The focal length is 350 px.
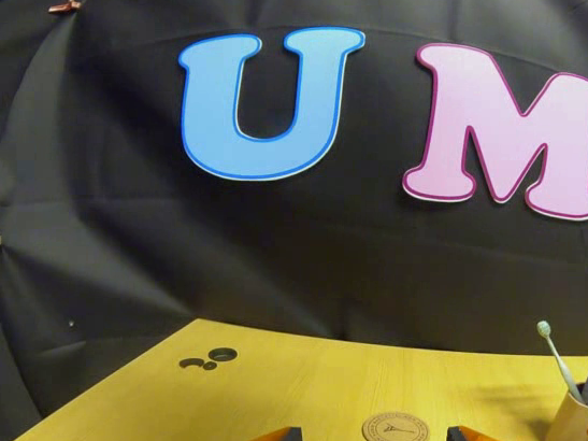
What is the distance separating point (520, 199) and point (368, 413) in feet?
1.516

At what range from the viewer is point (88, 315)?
65.0 cm

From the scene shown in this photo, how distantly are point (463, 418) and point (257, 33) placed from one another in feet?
2.607

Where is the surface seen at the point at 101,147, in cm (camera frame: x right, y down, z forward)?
(-41.4, -18.9, 63.8)

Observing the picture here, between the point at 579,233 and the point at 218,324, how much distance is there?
76.8 cm

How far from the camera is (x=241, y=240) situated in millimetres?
645

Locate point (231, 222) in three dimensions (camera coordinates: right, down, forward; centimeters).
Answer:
(-11.6, 0.1, 63.3)

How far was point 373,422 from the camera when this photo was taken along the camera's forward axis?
38.3cm

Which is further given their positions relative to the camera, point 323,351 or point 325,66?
point 323,351

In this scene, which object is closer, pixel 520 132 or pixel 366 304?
pixel 520 132

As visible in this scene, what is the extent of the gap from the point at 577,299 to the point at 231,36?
86.5 cm

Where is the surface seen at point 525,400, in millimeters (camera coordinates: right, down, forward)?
(365, 325, 390)

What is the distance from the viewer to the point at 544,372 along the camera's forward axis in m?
0.473

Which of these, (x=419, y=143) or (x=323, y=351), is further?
(x=323, y=351)

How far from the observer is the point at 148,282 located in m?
0.696

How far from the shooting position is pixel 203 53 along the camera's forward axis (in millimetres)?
565

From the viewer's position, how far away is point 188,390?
1.488 feet

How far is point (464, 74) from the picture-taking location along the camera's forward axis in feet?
1.561

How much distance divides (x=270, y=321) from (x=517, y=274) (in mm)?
498

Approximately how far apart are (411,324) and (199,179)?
0.506 m

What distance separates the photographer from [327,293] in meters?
0.633
